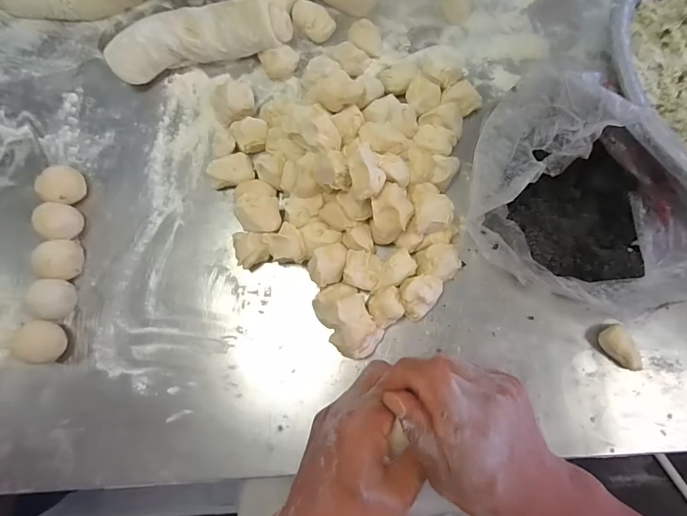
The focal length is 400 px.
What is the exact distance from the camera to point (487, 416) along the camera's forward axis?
9.61 inches

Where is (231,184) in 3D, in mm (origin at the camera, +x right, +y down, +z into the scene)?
(-128, -85, 478)

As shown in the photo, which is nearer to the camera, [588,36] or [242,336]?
[242,336]

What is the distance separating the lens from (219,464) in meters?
0.431

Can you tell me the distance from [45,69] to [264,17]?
301 millimetres

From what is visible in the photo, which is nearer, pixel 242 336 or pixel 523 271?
pixel 523 271

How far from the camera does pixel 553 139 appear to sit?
377 mm

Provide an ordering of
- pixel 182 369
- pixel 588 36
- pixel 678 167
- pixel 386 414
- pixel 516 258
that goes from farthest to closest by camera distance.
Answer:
pixel 588 36
pixel 182 369
pixel 516 258
pixel 678 167
pixel 386 414

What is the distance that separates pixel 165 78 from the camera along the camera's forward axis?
0.535 m

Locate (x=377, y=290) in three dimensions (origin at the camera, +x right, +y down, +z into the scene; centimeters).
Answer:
(3.8, 3.5, 43.6)

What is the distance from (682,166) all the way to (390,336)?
1.033 ft

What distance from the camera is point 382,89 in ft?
1.611

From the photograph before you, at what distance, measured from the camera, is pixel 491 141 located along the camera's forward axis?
0.406m

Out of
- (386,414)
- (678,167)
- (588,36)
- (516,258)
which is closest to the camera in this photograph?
(386,414)

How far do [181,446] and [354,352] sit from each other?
20.7 cm

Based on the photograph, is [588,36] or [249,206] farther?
[588,36]

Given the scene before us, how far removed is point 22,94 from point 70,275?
259 millimetres

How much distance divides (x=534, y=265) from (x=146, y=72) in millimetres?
508

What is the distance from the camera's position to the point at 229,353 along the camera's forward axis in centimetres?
45.6

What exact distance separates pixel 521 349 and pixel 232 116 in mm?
428

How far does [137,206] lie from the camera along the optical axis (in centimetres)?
50.1

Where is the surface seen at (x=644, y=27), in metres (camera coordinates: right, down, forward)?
(0.342, -0.261, 0.432)

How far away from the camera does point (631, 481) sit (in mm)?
1169
